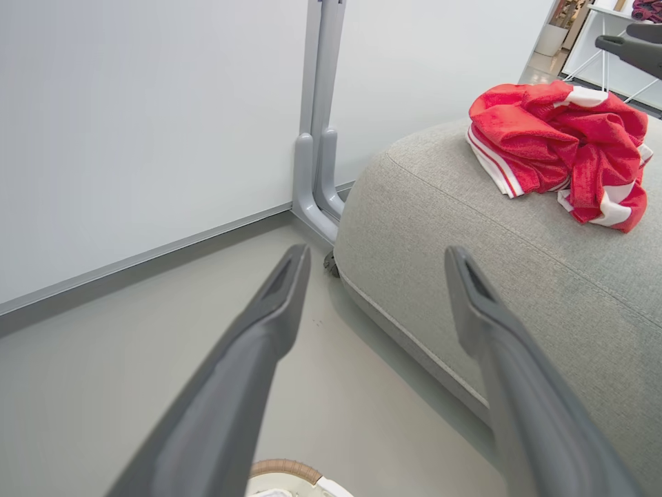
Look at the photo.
Operator: Which is closer to the camera if you compare the seat at x=582, y=290 and the grey partition post at x=316, y=138? Reply in plain English.
Robot: Between the grey partition post at x=316, y=138 and the seat at x=582, y=290, the nearer to the camera turns out to be the seat.
Operator: From the camera, how far is the clothing at x=547, y=130? Use mm. Reply in plain English.
Robot: The clothing at x=547, y=130 has a depth from the camera of 360 millimeters.
Operator: What's your best estimate of how long the clothing at x=547, y=130 is? Use mm. Reply in plain English.
Robot: Measured end to end, the clothing at x=547, y=130 is approximately 198 millimeters.
Operator: Looking at the clothing at x=547, y=130, how wide is it? Use mm. Reply in plain English.
Robot: The clothing at x=547, y=130 is approximately 117 millimeters in width.
